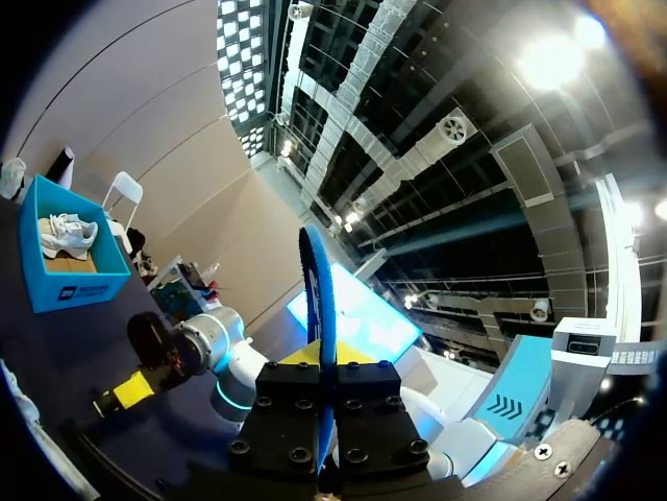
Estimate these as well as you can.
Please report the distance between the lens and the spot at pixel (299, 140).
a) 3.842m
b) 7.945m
b
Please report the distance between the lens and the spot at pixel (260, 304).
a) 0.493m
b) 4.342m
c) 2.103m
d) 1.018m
c
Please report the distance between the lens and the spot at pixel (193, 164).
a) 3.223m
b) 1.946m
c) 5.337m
b
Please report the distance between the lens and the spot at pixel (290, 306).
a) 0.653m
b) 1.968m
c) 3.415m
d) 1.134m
b
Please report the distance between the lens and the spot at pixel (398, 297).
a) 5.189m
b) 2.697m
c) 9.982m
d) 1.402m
c
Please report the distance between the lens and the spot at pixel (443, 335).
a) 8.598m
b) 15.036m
a
